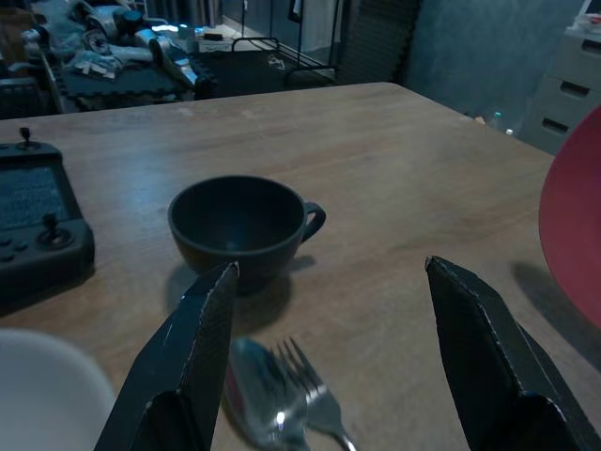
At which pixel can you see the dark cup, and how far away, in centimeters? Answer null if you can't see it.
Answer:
(239, 226), 32.7 centimetres
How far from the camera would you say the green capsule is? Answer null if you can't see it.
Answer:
null
